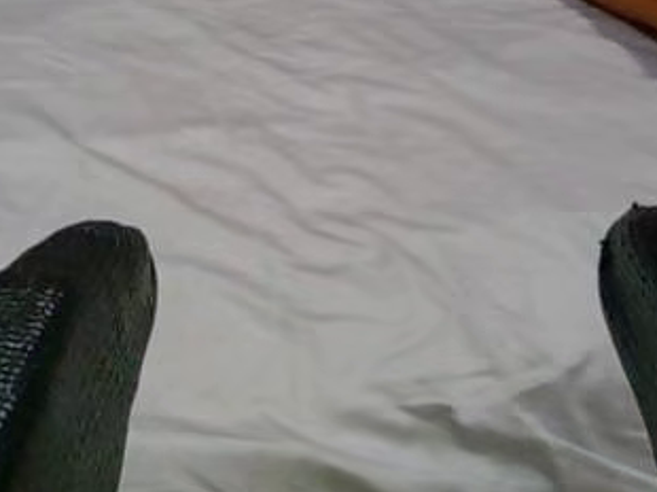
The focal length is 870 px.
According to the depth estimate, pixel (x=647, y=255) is 9.1 centimetres from the camera.
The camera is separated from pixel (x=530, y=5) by 78.2 centimetres.
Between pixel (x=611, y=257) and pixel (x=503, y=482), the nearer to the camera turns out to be pixel (x=611, y=257).
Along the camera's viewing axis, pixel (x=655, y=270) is 8.8 centimetres out.
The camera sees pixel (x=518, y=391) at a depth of 46.8 centimetres.
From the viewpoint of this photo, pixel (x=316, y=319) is 49.4 centimetres away.
